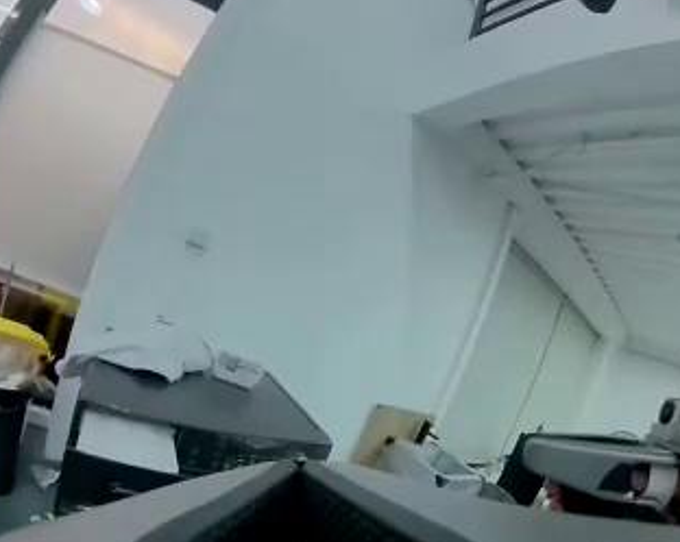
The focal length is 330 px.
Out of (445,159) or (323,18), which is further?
(445,159)

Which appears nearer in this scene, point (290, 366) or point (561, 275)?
point (290, 366)

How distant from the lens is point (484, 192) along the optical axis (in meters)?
2.344

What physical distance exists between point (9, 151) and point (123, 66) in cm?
70.7

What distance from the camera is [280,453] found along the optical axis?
66.5 centimetres

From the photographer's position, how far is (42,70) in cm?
112.9

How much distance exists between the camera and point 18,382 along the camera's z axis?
0.749 meters

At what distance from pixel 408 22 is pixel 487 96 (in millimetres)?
780

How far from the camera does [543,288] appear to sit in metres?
3.332

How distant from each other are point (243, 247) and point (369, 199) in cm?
74.3

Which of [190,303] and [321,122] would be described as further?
[321,122]

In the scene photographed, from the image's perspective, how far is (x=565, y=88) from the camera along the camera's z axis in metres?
1.261

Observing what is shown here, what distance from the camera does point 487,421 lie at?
10.196 feet

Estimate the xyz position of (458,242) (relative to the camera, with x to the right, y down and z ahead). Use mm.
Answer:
(810, -200, 2234)

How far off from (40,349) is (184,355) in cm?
65.5

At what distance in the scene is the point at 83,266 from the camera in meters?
1.347

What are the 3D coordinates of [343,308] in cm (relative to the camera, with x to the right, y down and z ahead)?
(2.0, 20.0, 178.0)

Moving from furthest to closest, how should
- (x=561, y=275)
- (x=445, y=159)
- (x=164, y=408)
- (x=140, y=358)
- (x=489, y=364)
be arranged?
(x=561, y=275) > (x=489, y=364) > (x=445, y=159) > (x=140, y=358) > (x=164, y=408)

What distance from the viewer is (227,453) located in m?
0.593

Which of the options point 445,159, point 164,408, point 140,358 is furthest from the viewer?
point 445,159

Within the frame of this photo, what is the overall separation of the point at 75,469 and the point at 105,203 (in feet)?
4.710

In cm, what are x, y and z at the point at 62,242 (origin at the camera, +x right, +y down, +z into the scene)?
(-133.9, -17.4, 128.0)

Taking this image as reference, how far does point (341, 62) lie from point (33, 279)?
1927mm
